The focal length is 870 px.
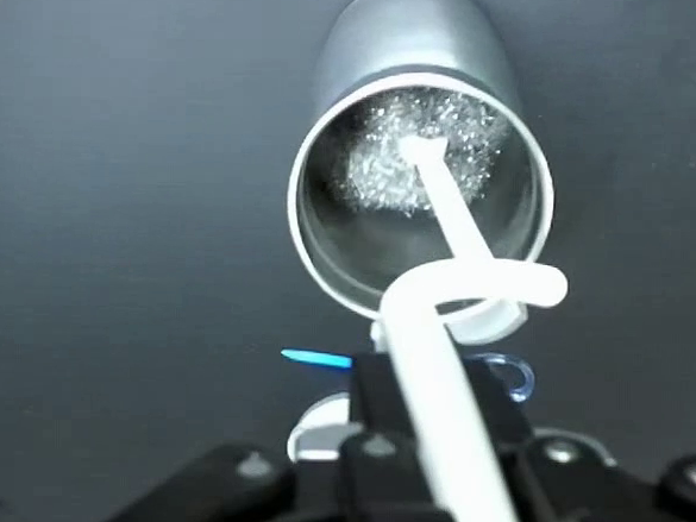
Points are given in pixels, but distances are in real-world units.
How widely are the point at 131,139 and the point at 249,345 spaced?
153mm

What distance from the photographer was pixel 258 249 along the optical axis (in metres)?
0.545

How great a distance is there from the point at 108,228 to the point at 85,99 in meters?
0.082

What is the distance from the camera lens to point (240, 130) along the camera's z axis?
51.6 centimetres

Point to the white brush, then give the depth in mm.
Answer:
(436, 387), 150 mm

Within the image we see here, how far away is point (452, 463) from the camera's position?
0.435ft

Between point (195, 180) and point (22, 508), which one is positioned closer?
point (195, 180)

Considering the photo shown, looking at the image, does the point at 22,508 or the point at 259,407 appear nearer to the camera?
the point at 259,407

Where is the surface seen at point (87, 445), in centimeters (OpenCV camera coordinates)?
(-18.9, 13.4, 61.2)

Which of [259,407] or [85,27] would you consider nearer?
[85,27]

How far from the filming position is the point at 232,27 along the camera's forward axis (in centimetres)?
49.4

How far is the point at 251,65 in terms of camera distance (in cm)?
50.2

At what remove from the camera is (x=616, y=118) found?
50.4 cm

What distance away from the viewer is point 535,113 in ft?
1.658

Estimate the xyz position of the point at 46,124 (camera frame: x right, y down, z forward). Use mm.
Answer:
(-183, -83, 521)

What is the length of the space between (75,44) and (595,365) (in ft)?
1.220

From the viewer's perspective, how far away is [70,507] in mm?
634

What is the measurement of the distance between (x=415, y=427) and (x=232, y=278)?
1.390ft
